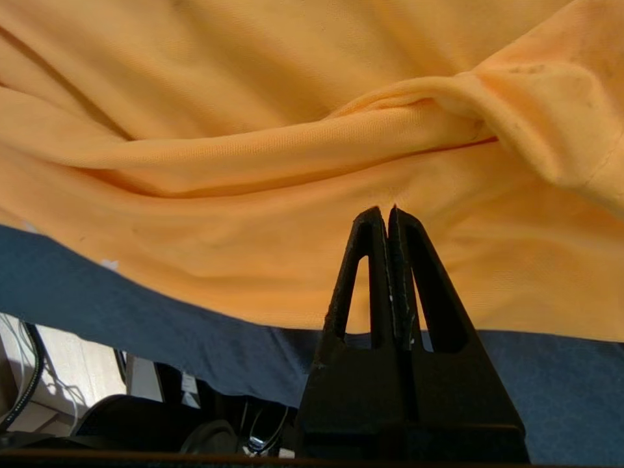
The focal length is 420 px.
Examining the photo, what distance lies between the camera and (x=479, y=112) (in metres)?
0.10

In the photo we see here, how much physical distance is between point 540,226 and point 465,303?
0.04 metres

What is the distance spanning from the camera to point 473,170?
0.11m

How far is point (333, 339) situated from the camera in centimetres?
8.5

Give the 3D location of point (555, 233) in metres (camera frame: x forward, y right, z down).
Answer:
(0.112, 0.068, 0.000)

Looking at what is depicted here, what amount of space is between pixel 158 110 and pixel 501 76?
0.11 m

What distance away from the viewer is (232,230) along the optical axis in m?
0.15

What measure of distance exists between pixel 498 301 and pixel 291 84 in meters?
0.10

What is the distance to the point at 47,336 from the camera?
1.23 meters

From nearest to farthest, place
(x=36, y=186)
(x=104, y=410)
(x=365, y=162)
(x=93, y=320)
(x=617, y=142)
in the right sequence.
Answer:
1. (x=617, y=142)
2. (x=365, y=162)
3. (x=36, y=186)
4. (x=93, y=320)
5. (x=104, y=410)

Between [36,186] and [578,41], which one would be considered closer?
[578,41]

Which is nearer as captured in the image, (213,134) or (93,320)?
(213,134)

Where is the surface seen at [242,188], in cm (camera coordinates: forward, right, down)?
(14.7, -2.3, -1.6)

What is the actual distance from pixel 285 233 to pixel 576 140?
92 mm

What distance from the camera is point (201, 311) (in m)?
0.22

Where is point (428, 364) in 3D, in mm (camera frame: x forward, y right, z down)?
(79, 23, 25)

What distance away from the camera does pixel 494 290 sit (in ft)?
0.42

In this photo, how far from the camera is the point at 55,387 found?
4.277 feet

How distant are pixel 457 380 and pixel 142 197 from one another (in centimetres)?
13.0

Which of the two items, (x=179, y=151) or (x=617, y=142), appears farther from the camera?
(x=179, y=151)

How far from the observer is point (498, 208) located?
0.382 ft

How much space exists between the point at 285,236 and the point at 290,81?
0.05 meters

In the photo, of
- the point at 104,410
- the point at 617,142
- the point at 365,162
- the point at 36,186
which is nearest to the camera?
the point at 617,142
